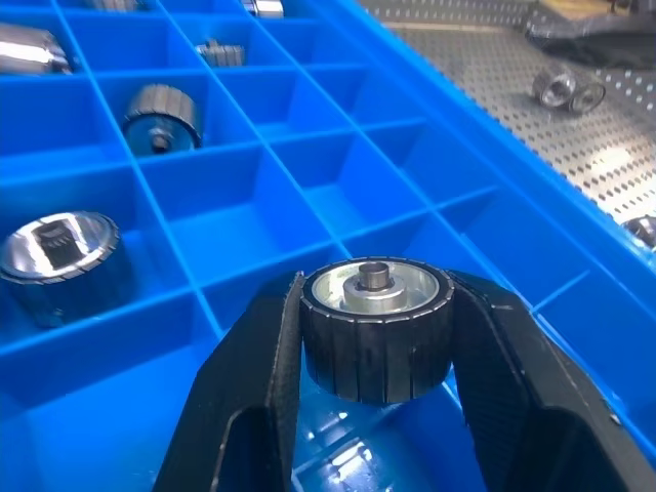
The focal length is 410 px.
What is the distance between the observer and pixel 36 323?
0.425 ft

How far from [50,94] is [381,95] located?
0.17m

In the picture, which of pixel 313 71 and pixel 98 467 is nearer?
pixel 98 467

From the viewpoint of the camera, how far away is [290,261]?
0.14 metres

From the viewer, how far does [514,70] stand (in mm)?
440

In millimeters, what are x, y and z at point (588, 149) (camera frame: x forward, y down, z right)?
(367, -90, 241)

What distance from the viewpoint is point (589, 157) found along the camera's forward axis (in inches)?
14.00

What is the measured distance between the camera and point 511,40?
50.2cm

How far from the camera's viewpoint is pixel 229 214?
18.2 centimetres

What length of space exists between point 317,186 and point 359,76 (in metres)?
0.09

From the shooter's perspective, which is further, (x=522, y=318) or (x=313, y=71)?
(x=313, y=71)

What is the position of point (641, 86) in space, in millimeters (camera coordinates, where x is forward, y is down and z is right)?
(465, -187, 367)

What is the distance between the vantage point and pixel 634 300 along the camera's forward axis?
155 mm

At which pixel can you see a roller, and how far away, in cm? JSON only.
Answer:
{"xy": [375, 327], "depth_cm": 7.5}

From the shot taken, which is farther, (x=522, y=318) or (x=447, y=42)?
(x=447, y=42)

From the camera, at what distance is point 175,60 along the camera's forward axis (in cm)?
21.8

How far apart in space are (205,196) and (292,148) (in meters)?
0.04

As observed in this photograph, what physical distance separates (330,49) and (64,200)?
195mm
